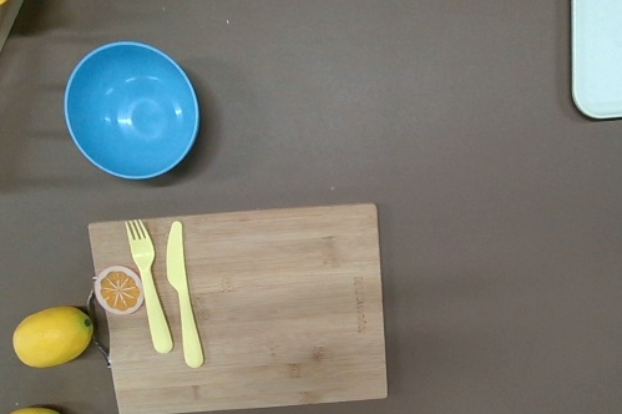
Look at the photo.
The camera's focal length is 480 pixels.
- Does the cutting board surpass 60cm in width?
- Nope
- What's the end-to-end length of the cutting board in cm? Answer in a sentence.
- My estimate is 34.1cm.
- If I'm looking through this camera, how far away is the cutting board in cm? Answer in a sentence.
- Its depth is about 56.7cm.
